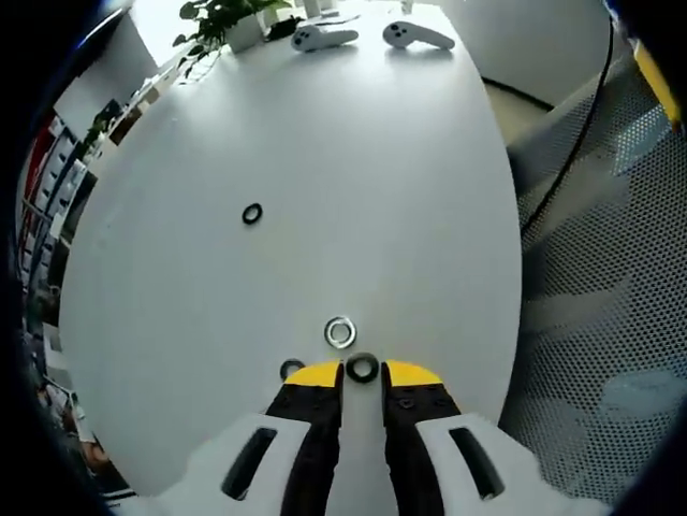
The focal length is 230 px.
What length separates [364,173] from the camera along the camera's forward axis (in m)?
0.169

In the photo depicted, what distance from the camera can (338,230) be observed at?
0.510 feet

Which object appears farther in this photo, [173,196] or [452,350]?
[173,196]

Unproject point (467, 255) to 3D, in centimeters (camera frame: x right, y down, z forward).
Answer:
(7.4, -0.4, 14.0)

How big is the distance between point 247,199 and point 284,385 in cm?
15.6

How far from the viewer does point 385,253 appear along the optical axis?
0.482 feet

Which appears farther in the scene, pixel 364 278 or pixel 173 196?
pixel 173 196

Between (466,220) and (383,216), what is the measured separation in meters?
0.060

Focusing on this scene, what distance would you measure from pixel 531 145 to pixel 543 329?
0.157m

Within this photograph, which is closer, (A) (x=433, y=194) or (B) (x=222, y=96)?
(A) (x=433, y=194)

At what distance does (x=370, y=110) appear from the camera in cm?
19.8

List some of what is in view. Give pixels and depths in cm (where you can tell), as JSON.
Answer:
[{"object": "table", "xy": [322, 162], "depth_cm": 17.8}, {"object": "dark ring", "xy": [363, 370]}]

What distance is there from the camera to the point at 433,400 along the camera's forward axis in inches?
2.63

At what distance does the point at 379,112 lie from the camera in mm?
195

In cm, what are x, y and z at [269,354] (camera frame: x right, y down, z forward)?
(-5.8, 6.0, 13.3)

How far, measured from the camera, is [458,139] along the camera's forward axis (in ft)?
0.573

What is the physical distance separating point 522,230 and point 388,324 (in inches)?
5.37

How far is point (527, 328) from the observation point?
125 mm
